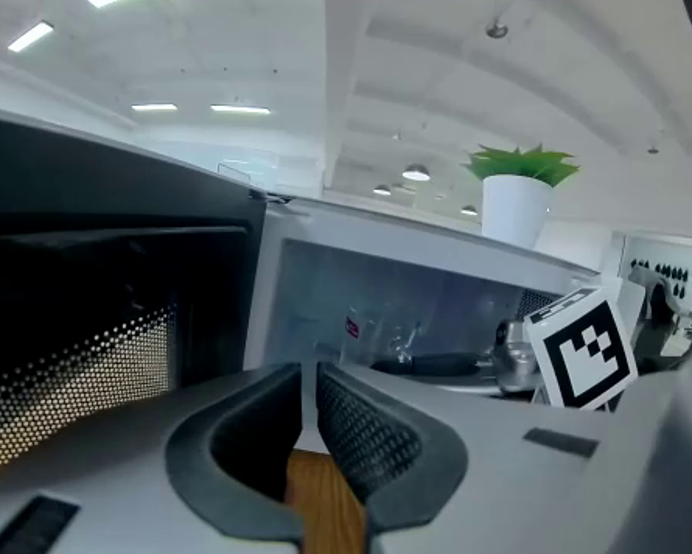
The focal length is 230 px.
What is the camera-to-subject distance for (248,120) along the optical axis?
5.104 m

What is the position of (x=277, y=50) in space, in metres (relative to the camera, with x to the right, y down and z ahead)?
(-1.082, -4.013, 2.947)

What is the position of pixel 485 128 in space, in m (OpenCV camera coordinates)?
(3.304, -3.245, 4.445)

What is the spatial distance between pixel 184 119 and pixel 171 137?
0.642 metres

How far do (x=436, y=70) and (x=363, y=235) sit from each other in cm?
472.4

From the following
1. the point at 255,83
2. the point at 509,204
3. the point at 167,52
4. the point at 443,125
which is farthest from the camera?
the point at 443,125

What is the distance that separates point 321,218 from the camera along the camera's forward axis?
159 millimetres

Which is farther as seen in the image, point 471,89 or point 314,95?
point 314,95

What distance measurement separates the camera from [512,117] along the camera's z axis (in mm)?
3790

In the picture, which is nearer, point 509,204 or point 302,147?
point 509,204

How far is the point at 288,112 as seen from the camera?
5.176 meters

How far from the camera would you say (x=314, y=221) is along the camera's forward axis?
0.159 m

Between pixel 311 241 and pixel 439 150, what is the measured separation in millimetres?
7349

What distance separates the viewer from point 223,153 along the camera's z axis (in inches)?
203.37

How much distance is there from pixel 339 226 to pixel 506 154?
320mm

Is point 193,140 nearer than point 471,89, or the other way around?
point 471,89

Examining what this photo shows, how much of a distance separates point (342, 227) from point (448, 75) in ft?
15.817

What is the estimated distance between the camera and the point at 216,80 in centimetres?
375.5

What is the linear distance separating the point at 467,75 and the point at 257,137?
16.421ft

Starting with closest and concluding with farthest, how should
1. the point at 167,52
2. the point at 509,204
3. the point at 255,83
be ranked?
the point at 509,204 < the point at 167,52 < the point at 255,83

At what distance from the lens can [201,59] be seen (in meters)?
2.962

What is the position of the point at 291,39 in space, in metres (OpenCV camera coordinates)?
(-0.758, -3.901, 2.681)

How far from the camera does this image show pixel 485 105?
11.984 ft
